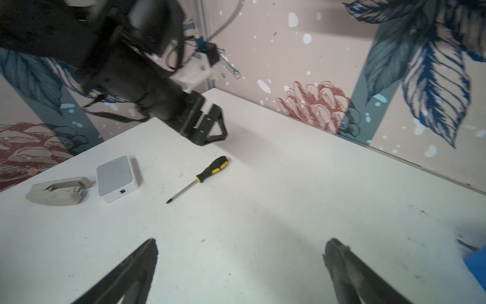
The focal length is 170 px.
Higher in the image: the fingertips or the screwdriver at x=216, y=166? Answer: the screwdriver at x=216, y=166
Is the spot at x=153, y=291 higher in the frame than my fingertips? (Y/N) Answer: N
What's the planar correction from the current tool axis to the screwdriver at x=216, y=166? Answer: 5.5 cm left and 12.2 cm down
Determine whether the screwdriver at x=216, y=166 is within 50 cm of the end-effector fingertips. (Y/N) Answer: Y
